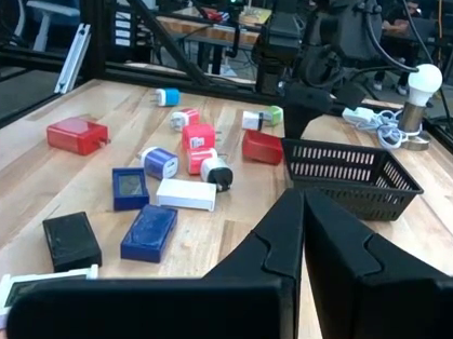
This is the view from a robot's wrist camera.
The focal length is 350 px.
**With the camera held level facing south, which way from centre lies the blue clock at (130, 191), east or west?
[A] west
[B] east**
[B] east

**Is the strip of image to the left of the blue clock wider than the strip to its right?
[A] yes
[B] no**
[B] no

